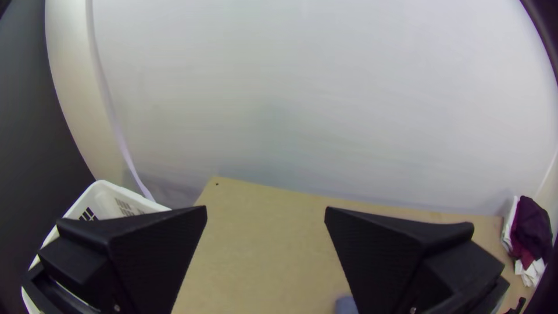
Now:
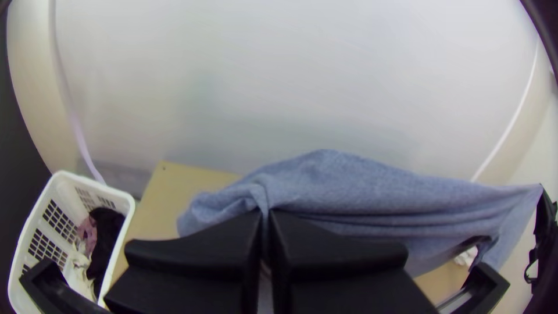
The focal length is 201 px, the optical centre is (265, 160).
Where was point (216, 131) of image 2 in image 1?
[278, 140]
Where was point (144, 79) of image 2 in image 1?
[192, 82]
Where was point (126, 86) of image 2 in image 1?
[172, 91]
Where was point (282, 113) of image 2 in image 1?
[354, 115]
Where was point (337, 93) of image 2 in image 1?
[413, 87]
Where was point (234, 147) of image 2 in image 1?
[299, 160]
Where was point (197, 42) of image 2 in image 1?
[249, 35]
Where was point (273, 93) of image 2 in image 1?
[343, 91]
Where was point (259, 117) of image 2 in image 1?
[328, 121]
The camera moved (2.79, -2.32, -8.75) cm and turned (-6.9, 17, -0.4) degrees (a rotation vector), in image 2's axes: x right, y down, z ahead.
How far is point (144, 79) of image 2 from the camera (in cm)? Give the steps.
In image 1: (192, 82)
Lens distortion: too large to triangulate
Estimated depth ≈ 41.7 cm
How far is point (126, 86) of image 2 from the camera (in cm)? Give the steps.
In image 1: (172, 91)
Lens distortion: too large to triangulate
Estimated depth ≈ 42.2 cm
